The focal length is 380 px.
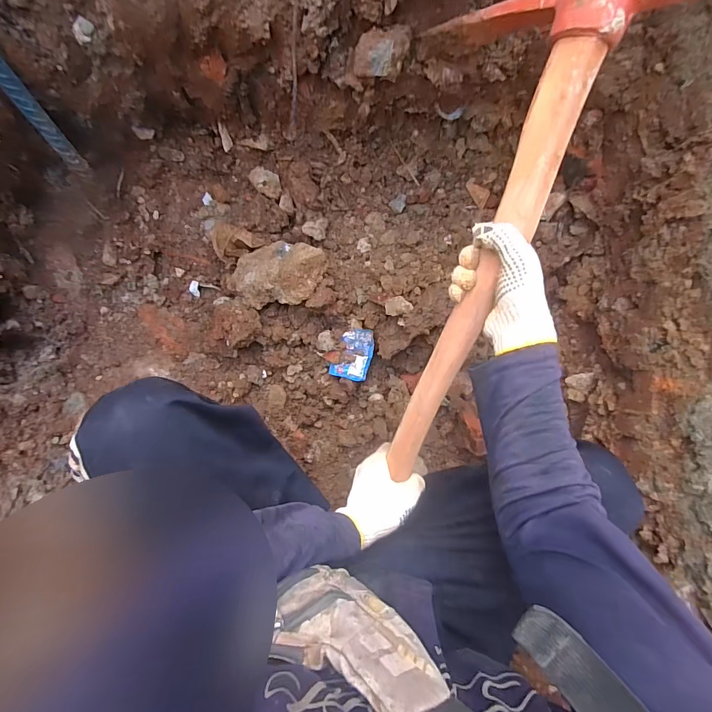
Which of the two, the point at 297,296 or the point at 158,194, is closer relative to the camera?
the point at 297,296

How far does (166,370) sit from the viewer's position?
752mm

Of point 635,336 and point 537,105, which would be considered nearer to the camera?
point 537,105

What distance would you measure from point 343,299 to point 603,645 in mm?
568

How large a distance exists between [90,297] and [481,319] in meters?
0.709

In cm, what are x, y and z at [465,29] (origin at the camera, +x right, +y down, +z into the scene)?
(13.5, -40.1, 47.2)

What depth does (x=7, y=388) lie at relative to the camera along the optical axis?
63.1cm

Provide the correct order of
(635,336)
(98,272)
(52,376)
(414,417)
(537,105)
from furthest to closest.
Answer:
(98,272) → (52,376) → (635,336) → (414,417) → (537,105)

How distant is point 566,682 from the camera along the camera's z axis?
0.249m

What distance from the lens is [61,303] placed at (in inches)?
27.36

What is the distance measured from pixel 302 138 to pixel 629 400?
71.2 cm

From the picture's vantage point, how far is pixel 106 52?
0.523 metres

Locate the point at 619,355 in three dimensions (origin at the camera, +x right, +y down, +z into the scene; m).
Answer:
(0.407, -0.001, 0.593)

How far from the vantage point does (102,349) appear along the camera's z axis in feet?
2.359

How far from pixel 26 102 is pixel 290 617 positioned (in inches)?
27.97

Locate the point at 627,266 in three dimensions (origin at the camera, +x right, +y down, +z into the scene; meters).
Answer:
(0.413, -0.136, 0.583)

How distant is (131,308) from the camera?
0.754 metres

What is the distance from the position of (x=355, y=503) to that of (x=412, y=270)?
403 mm

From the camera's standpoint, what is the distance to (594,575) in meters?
0.304

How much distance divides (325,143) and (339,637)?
739mm

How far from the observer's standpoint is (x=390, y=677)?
246mm

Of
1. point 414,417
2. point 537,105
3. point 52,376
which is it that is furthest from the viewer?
point 52,376

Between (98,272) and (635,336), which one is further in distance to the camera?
(98,272)
